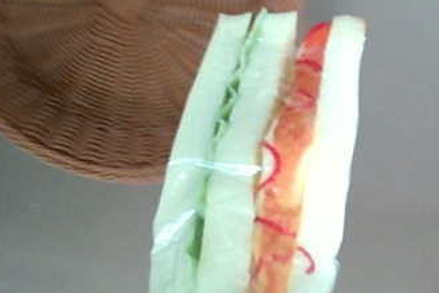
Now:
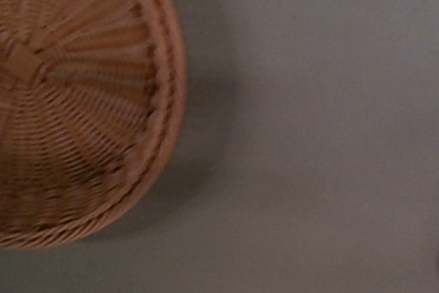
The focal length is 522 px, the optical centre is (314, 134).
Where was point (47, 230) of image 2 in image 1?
[146, 168]
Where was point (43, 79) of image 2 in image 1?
[144, 20]
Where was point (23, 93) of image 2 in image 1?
[121, 31]
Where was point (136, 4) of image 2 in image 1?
out of view
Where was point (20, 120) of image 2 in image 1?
[116, 57]
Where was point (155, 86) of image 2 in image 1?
hidden
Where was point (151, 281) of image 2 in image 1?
hidden
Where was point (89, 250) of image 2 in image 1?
hidden
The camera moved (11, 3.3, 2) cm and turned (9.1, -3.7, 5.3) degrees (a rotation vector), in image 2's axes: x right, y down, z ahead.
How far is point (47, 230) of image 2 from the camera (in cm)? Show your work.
Match in image 1: (146, 168)
Lens distortion: small
Without the rotation = (146, 168) rotated by (-9.1, 3.7, -5.3) degrees = (186, 265)
Parallax in x = 186 - 47 = 139 px
Pixels from centre = 186 - 314 = -128 px
Depth = (focal length · move right - pixels from centre · move ahead) / parallax = (522 · 11 - (-128) · 2) / 139 = (5742 - (-256)) / 139 = 5998 / 139 = 43.2 cm
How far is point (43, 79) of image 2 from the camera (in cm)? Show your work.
Match in image 1: (144, 20)
Lens distortion: small
Without the rotation = (144, 20) rotated by (-9.1, 3.7, -5.3) degrees = (178, 120)
Parallax in x = 178 - 43 = 135 px
Pixels from centre = 178 - 314 = -136 px
Depth = (focal length · move right - pixels from centre · move ahead) / parallax = (522 · 11 - (-136) · 2) / 135 = (5742 - (-272)) / 135 = 6014 / 135 = 44.5 cm
